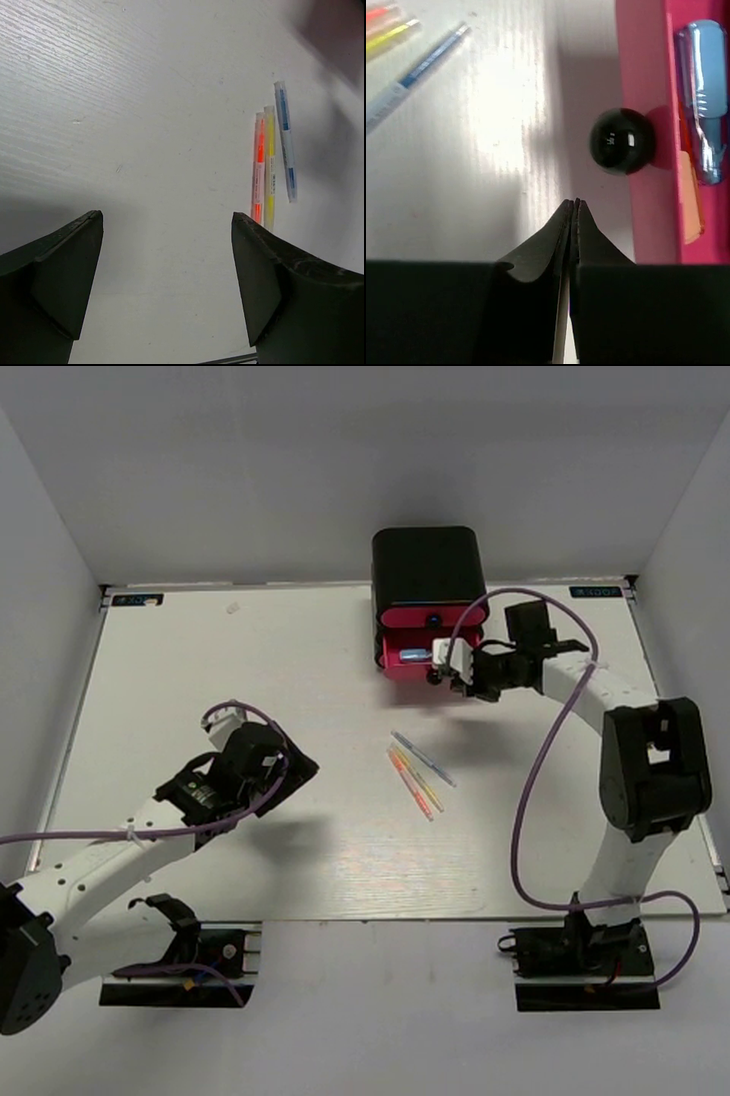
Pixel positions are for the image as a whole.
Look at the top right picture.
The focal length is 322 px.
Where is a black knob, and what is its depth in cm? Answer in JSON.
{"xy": [622, 141], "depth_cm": 13.4}
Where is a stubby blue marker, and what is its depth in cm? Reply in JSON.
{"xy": [704, 102], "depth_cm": 16.2}
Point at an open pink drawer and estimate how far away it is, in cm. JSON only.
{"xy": [646, 61], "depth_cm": 14.0}
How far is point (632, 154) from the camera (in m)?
0.134
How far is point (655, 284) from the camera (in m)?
0.033
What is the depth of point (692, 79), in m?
0.160
